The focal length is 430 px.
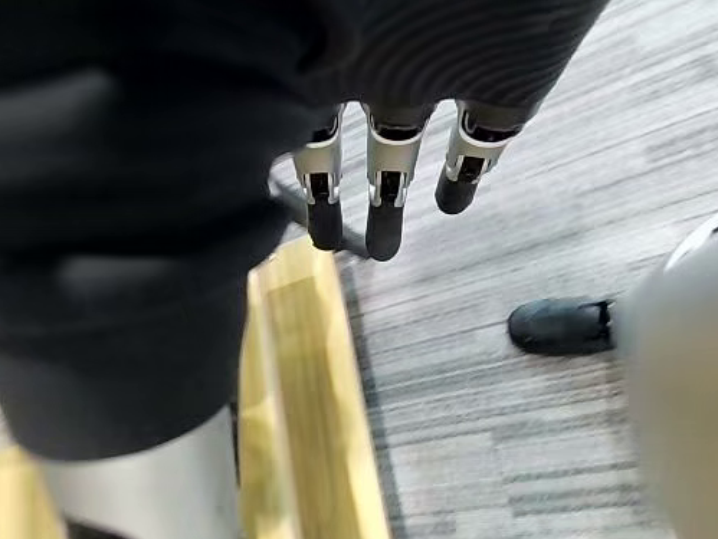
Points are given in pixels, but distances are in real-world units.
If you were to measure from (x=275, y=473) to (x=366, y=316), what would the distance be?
0.295 metres

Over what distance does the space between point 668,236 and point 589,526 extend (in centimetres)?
32.2

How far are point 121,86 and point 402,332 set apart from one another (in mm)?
554

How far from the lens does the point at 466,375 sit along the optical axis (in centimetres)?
53.5

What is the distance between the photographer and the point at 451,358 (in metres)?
0.545

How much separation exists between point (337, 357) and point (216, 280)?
1.524 ft

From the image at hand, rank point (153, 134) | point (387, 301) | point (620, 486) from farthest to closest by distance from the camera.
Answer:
point (387, 301)
point (620, 486)
point (153, 134)

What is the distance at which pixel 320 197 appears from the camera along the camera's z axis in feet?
0.471

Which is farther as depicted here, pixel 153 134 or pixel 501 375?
pixel 501 375

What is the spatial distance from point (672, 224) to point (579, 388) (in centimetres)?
20.4

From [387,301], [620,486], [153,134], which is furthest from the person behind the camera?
[387,301]

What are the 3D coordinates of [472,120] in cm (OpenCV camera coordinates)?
(2.8, -3.7, 10.7)

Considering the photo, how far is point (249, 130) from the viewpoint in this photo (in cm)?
4.7

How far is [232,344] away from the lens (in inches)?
2.31

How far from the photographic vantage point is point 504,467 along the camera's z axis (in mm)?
504

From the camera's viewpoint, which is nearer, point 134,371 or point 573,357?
point 134,371

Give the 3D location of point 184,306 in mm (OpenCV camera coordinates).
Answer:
(-20, 4, 49)

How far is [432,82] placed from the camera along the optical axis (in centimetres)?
6.9

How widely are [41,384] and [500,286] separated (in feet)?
1.748

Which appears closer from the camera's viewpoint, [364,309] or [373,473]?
[373,473]

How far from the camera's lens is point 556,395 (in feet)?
1.624

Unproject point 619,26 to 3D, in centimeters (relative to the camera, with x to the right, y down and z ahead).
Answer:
(31.6, -29.6, 53.3)

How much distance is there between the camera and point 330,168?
0.133 meters
